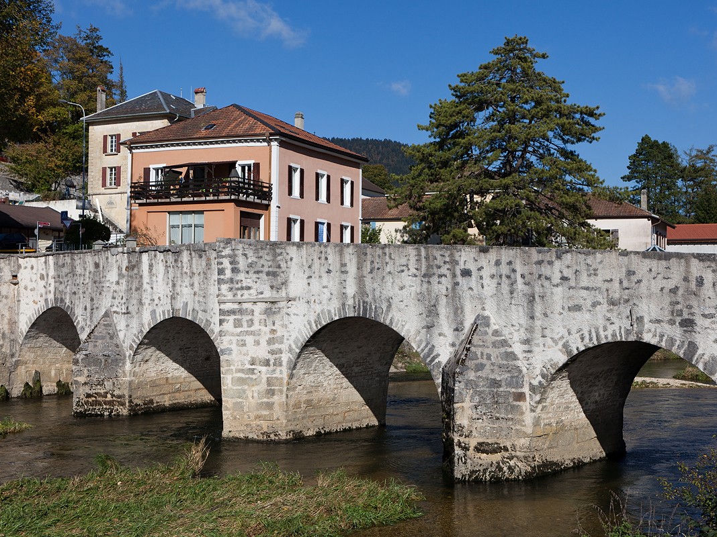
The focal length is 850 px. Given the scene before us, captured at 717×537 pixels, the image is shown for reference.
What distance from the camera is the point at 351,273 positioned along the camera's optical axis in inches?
700

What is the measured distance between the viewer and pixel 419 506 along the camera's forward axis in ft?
45.8

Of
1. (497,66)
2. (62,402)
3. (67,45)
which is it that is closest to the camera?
(62,402)

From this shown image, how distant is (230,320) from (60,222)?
2708 centimetres

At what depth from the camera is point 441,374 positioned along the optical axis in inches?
631

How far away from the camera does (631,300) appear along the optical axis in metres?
14.0

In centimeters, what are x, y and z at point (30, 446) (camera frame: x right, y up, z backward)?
(-749, -406, -1942)

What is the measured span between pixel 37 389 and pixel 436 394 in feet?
42.2

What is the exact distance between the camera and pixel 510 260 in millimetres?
15424

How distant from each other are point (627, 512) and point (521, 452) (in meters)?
2.19

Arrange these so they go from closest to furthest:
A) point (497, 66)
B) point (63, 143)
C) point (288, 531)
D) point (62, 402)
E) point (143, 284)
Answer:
point (288, 531), point (143, 284), point (62, 402), point (497, 66), point (63, 143)

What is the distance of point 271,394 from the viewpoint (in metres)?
18.8

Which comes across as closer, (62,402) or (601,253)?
(601,253)

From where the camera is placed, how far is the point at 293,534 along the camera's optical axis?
12131mm

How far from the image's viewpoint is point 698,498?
10108 millimetres

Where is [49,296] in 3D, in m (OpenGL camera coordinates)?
(-9.31, -0.84, -25.60)

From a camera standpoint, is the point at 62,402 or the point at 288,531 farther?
the point at 62,402

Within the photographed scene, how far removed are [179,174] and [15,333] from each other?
29.5 feet

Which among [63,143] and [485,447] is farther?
[63,143]

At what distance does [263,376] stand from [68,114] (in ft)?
129

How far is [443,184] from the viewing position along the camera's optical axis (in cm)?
3104

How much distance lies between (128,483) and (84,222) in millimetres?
22465

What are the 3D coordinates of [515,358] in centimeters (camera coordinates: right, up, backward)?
(282, -162, -1513)
